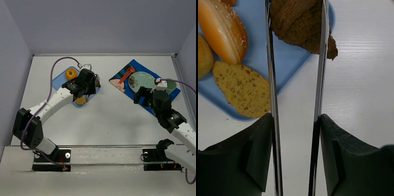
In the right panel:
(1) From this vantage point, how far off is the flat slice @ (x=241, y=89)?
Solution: About 0.229 meters.
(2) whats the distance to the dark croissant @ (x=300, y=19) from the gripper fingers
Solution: About 0.099 meters.
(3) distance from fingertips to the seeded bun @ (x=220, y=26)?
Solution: About 0.135 meters.
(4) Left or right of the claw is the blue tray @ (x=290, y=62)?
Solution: Left.
